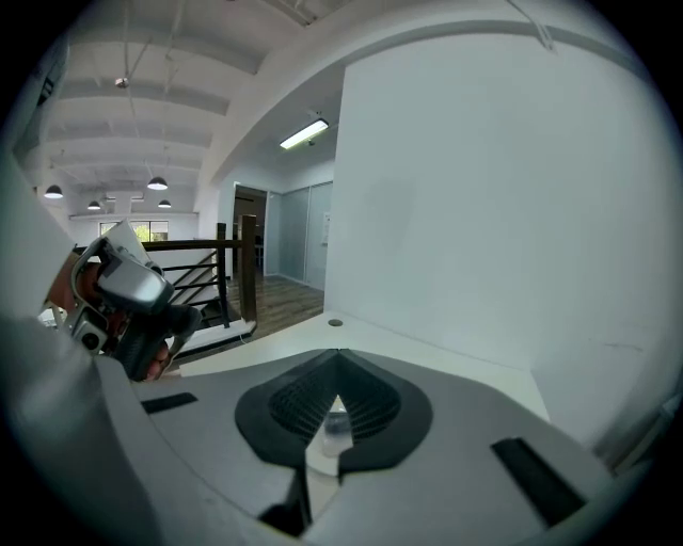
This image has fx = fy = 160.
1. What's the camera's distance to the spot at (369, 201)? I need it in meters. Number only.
0.611
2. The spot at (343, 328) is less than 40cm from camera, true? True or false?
False.
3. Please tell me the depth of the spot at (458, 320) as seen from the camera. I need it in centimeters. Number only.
45.0
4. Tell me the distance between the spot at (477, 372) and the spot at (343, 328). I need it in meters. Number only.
0.482
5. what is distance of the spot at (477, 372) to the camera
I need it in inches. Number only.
13.7
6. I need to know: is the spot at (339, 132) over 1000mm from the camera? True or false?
False.
